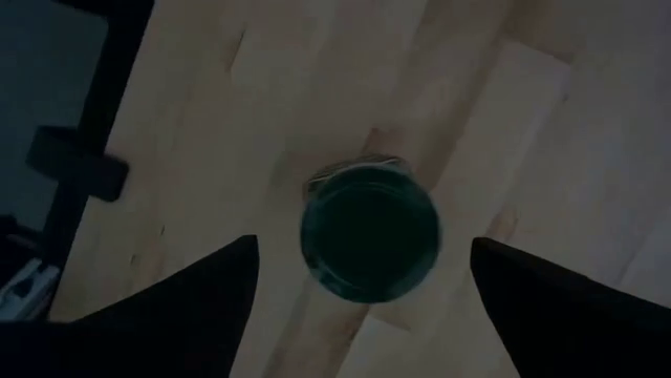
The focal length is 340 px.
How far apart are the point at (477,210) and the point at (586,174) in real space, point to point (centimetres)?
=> 7.1 centimetres.
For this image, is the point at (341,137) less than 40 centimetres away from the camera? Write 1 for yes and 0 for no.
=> 1
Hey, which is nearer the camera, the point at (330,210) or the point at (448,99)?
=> The point at (330,210).
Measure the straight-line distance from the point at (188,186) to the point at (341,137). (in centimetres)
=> 10.1 centimetres.
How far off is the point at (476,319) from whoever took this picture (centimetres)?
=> 22.3 centimetres.
